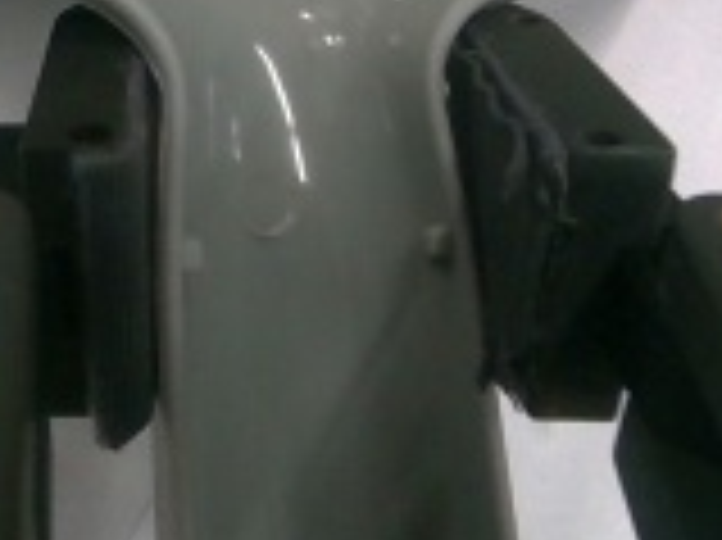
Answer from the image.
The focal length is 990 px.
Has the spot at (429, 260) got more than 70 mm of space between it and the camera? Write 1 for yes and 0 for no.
1

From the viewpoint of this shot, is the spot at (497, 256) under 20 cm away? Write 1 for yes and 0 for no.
1

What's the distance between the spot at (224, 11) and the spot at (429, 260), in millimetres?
The distance is about 31 mm.

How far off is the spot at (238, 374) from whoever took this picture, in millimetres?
Around 86 mm.

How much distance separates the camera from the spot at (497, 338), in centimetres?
Close to 9.0 cm.

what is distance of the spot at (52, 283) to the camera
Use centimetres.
Maybe 7.8 cm.

